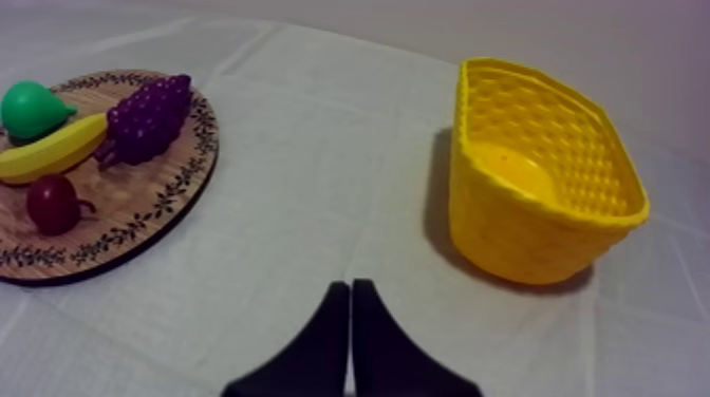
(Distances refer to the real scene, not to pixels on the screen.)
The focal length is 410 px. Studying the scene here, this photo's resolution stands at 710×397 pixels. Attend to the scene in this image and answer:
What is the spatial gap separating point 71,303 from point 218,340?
121 mm

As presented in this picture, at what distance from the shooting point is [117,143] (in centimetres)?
32.7

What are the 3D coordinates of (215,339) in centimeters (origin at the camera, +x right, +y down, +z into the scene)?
(-10.4, 9.5, 25.5)

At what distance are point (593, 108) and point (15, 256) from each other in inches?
22.79

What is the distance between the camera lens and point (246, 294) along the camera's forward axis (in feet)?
0.936

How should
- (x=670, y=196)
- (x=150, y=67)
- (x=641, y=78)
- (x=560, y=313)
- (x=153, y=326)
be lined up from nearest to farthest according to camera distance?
(x=153, y=326), (x=560, y=313), (x=150, y=67), (x=670, y=196), (x=641, y=78)

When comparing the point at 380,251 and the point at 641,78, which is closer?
the point at 380,251

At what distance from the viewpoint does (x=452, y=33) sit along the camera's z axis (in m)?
0.586

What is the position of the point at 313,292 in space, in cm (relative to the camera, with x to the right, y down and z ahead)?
(-4.0, 6.9, 29.8)

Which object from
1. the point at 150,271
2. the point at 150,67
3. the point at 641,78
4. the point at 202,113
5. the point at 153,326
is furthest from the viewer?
the point at 641,78

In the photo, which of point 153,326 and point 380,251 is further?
point 380,251

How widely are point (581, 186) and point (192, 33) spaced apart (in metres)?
0.565

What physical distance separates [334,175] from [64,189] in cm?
24.7

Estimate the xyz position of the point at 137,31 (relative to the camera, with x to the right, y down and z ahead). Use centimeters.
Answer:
(-35.9, -26.5, 53.1)

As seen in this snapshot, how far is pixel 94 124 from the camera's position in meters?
0.332

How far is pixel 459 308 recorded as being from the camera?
1.023ft

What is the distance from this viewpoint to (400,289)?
1.031 ft

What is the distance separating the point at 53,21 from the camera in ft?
1.744

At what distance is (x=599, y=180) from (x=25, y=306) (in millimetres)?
527

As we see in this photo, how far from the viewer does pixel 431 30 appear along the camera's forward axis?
1.932 feet

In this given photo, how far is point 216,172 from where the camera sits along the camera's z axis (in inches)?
14.24

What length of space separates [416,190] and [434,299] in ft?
0.394

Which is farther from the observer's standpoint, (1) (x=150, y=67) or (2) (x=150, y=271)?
(1) (x=150, y=67)
